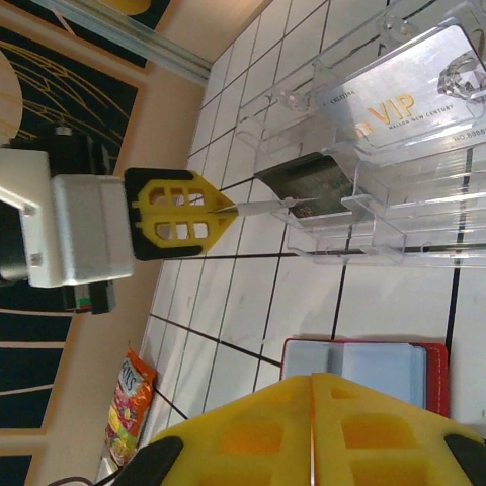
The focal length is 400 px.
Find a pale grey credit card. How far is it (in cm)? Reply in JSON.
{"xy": [417, 95], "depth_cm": 18.3}
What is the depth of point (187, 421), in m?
0.069
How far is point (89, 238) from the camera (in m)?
0.148
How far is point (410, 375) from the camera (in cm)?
22.8
